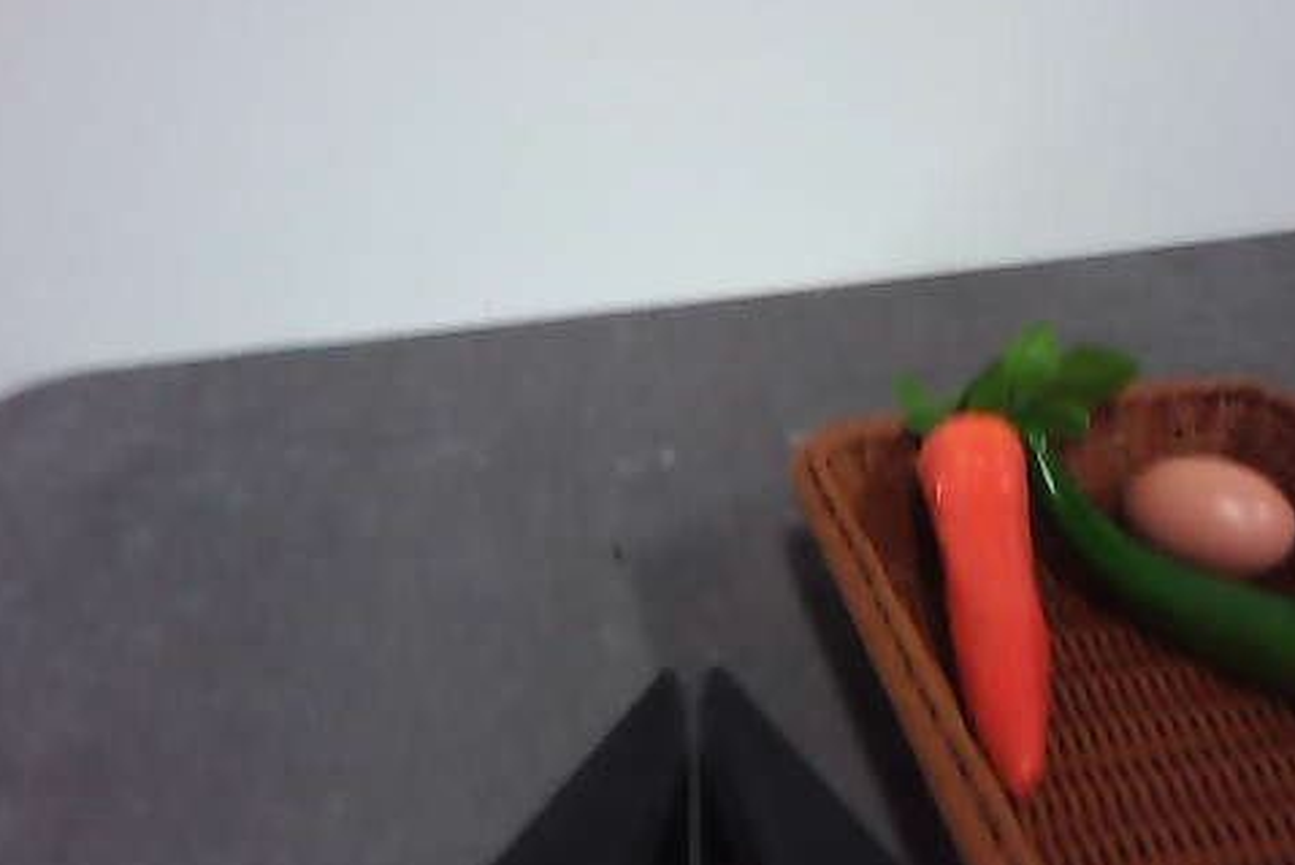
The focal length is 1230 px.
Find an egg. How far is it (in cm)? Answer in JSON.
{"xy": [1209, 513], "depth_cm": 42.9}
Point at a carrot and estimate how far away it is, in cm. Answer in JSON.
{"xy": [992, 584], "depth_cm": 38.9}
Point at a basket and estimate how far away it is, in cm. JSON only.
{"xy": [1217, 844], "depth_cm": 34.0}
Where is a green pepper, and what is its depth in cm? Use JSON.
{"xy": [1244, 625], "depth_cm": 38.4}
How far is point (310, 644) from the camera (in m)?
0.472
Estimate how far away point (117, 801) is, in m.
0.402
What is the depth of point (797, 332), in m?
0.718
